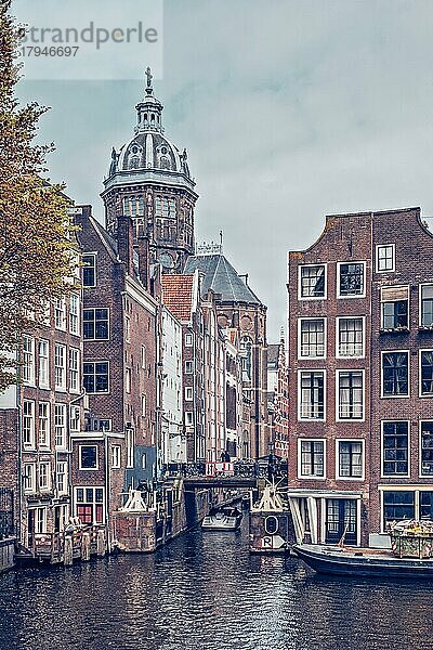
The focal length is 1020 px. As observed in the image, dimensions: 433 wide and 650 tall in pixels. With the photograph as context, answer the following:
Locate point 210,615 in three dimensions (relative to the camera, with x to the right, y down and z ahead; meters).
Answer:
(-0.25, 12.09, 42.31)

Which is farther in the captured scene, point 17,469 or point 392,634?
point 17,469

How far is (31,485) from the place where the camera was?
195 feet

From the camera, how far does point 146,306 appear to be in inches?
3073

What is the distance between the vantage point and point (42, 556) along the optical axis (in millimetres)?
55312

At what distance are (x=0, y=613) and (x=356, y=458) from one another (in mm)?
24501

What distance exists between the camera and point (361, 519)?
5794 centimetres

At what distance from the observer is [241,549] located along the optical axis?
6812 cm

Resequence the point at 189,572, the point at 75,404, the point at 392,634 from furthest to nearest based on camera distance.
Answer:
the point at 75,404, the point at 189,572, the point at 392,634

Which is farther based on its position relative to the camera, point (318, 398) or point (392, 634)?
point (318, 398)

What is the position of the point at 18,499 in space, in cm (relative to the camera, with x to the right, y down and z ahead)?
(-1108, 981, 5709)

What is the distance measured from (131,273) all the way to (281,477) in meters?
18.4

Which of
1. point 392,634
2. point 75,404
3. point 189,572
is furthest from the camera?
point 75,404

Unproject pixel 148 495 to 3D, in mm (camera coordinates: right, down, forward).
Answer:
(-4575, 11529, 68812)

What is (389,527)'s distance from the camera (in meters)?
57.0

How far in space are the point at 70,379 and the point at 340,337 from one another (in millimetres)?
18917

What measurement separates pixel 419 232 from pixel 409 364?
7547mm

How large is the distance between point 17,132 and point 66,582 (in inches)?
902

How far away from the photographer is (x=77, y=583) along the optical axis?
5000cm

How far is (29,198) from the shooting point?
39.1 meters

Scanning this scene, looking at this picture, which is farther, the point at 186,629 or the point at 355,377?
the point at 355,377

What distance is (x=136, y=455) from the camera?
72.9 m

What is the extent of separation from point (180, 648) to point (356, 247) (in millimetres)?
29691
